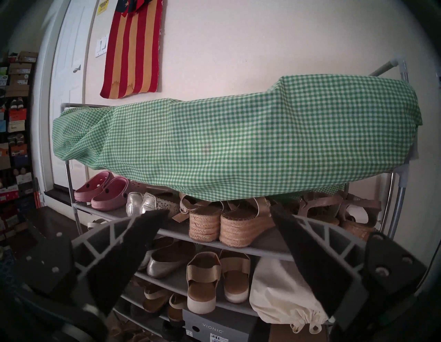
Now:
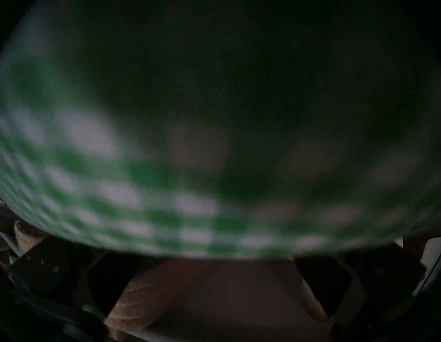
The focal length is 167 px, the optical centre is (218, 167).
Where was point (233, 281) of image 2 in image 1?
[274, 236]
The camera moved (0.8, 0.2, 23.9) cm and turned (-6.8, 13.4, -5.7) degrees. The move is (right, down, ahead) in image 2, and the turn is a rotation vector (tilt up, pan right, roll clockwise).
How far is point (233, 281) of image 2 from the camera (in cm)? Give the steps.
Match in image 1: (274, 236)
Lens distortion: too large to triangulate
Depth by eye ≈ 16.0 cm
